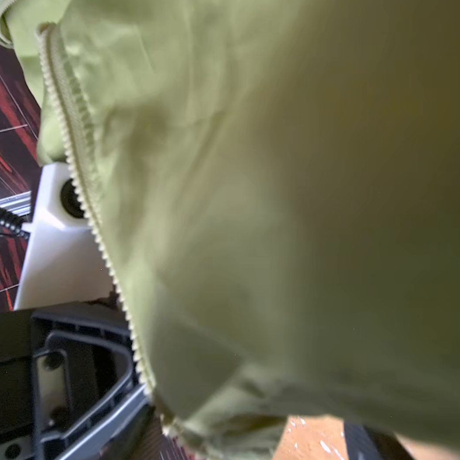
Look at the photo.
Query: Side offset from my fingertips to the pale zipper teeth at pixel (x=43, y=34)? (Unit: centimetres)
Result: left by 6.1
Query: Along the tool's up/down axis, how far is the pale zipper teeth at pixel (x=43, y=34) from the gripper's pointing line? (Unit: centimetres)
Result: up by 10.2
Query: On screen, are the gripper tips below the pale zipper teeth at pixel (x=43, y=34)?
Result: yes
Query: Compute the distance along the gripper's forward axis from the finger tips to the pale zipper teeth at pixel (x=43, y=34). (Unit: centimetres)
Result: 4.7
